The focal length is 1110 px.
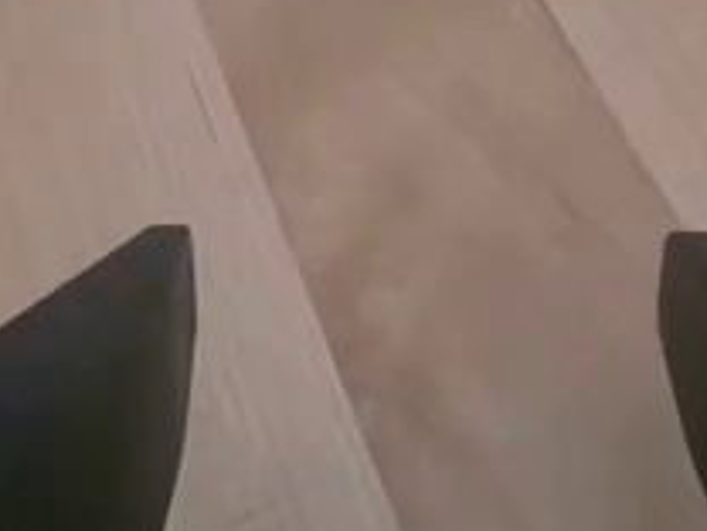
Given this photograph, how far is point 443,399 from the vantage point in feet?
0.448

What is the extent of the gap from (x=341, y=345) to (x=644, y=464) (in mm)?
39

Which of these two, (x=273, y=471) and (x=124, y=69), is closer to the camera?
(x=273, y=471)

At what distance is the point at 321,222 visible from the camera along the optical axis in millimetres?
149

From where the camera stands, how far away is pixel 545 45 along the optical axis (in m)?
0.157

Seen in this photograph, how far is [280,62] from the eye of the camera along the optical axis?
16.1cm

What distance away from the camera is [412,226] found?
0.482 feet

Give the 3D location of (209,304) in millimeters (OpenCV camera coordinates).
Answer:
(-19, 5, 145)

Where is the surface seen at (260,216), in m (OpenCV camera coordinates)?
(-0.013, -0.007, 0.150)

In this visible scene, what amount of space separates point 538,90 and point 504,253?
26mm

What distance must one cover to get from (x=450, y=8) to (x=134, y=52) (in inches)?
1.91

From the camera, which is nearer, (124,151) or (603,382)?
(603,382)

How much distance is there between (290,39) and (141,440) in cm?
8.8

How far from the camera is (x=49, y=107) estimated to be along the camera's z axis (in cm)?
16.2

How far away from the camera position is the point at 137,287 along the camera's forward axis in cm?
9.3

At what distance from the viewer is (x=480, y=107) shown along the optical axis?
0.505 feet

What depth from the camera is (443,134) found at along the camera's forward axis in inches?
6.01

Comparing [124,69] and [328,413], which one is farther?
[124,69]

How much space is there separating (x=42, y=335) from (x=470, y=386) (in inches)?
2.62

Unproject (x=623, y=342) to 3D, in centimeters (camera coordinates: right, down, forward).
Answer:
(3.3, 0.9, 13.7)
